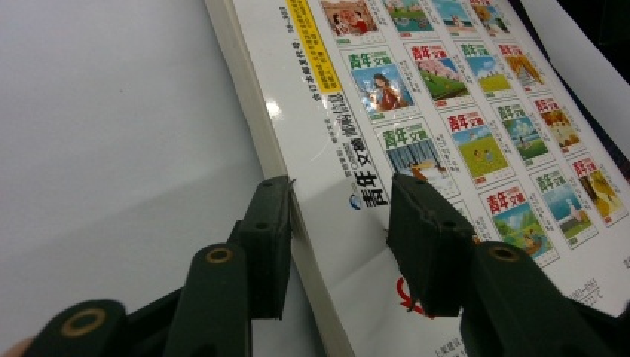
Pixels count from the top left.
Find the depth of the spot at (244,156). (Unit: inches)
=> about 6 inches
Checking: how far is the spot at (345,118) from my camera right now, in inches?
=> about 5 inches
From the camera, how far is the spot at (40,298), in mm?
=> about 97 millimetres
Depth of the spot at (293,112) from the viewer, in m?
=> about 0.11 metres
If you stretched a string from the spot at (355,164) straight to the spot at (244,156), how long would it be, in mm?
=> about 50 millimetres
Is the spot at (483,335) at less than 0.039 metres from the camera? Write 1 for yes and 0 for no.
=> 0
